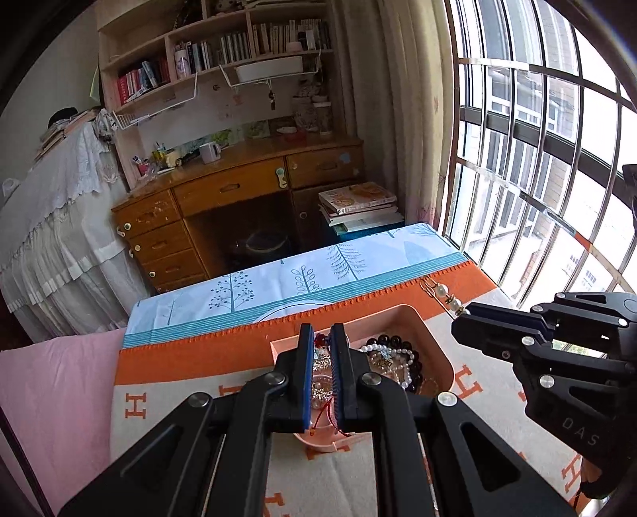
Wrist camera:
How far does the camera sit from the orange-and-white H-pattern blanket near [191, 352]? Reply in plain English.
Approximately 31.7 centimetres.
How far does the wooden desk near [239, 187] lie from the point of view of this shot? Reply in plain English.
Roughly 93.8 centimetres.
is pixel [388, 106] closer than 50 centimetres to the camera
no
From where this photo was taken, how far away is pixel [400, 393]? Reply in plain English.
It's about 7.0 centimetres away.
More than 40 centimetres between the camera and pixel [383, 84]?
yes
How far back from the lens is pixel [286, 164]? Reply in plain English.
Maybe 92.4 centimetres.
